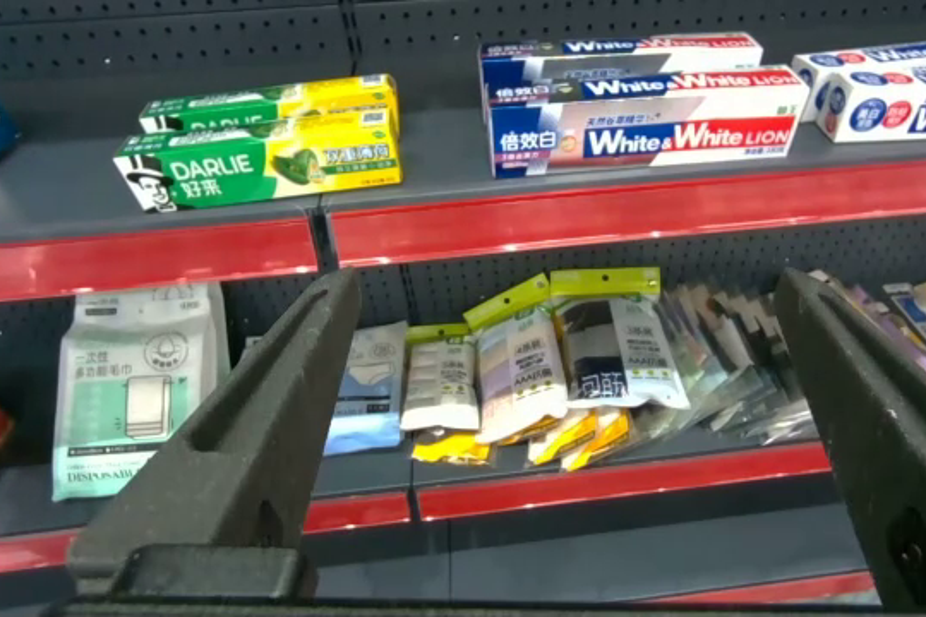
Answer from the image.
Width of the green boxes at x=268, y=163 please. approx. 5.0 cm
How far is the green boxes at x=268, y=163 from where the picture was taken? approx. 39.0 cm
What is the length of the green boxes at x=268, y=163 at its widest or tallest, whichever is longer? approx. 18.6 cm
